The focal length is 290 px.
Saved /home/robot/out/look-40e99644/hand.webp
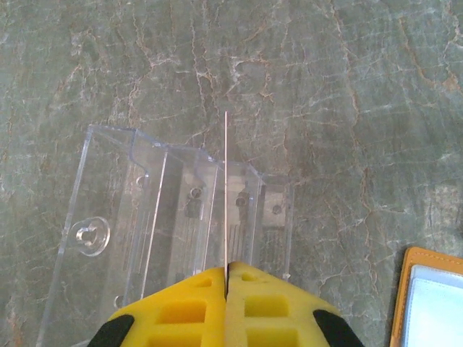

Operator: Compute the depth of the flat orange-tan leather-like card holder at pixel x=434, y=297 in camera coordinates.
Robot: Its depth is about 17.5 cm.
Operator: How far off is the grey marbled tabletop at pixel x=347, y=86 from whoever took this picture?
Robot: It's 22.2 cm away.
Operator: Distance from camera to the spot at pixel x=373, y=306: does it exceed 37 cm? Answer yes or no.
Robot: No.
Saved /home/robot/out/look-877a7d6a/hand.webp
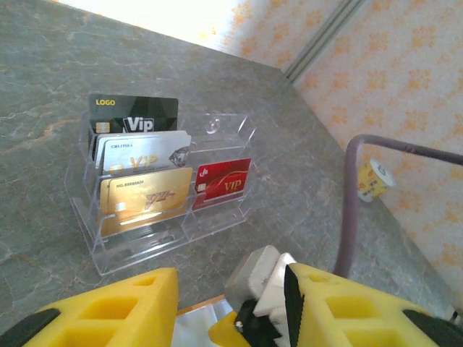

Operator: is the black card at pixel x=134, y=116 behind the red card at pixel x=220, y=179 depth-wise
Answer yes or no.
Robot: No.
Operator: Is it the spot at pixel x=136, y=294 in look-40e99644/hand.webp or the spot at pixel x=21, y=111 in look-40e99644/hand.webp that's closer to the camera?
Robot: Going with the spot at pixel x=136, y=294 in look-40e99644/hand.webp.
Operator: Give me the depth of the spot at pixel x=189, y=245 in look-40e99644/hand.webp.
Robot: Somewhere near 20.9 cm.
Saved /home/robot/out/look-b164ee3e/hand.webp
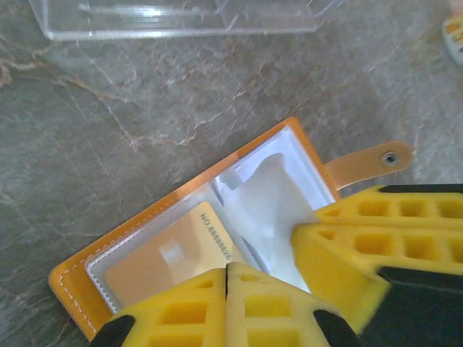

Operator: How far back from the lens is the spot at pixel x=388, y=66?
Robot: Roughly 29.8 cm from the viewpoint.
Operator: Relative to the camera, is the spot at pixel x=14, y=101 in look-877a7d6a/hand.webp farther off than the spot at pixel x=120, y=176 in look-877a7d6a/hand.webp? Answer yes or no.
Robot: Yes.
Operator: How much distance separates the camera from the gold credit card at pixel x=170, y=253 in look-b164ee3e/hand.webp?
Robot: I'd say 12.5 cm.
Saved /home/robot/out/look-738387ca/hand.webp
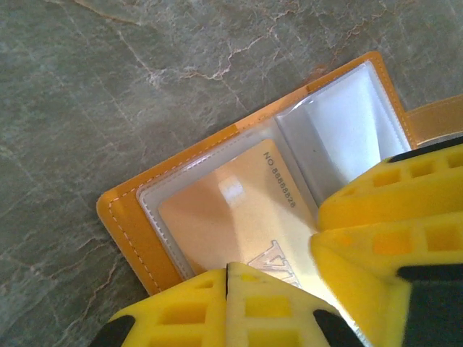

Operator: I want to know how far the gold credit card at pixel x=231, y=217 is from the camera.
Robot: About 10.2 cm from the camera.
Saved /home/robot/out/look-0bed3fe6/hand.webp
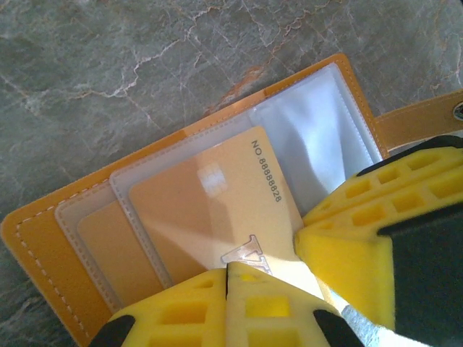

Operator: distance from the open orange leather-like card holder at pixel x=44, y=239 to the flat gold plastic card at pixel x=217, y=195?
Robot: Roughly 5.3 cm.
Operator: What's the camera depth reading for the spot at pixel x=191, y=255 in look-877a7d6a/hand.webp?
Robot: I'd estimate 30.9 cm.
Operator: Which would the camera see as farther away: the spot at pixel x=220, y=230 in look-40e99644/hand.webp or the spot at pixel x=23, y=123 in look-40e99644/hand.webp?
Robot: That would be the spot at pixel x=23, y=123 in look-40e99644/hand.webp.
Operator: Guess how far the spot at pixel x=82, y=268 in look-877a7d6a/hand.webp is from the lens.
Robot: That's 24.4 cm.
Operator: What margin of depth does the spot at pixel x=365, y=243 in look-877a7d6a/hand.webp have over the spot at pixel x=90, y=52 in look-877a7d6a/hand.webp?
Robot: About 8.9 cm further away.
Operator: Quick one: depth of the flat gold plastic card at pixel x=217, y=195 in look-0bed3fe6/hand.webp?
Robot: The camera is 10.0 cm from the flat gold plastic card at pixel x=217, y=195 in look-0bed3fe6/hand.webp.
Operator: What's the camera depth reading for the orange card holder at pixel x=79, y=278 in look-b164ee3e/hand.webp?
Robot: It's 10.5 cm away.
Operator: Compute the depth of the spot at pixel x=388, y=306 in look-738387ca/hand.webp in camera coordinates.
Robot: 7.2 cm, roughly.
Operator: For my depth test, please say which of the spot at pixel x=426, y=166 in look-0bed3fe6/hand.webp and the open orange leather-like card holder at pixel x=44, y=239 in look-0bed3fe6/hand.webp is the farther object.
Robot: It's the spot at pixel x=426, y=166 in look-0bed3fe6/hand.webp.
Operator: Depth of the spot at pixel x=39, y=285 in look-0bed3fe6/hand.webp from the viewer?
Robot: Looks like 7.7 cm.
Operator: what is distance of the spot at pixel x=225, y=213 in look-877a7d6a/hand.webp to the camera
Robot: That's 37.2 cm.
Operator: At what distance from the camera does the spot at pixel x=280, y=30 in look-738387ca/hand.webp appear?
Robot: About 13.2 cm from the camera.
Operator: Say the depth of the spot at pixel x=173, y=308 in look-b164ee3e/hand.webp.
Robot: Around 7.0 cm.
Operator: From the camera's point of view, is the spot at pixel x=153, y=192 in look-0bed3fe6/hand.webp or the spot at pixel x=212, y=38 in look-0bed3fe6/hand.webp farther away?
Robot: The spot at pixel x=212, y=38 in look-0bed3fe6/hand.webp lies farther out.
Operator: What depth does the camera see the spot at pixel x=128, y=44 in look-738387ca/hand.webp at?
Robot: Its depth is about 9.9 cm.
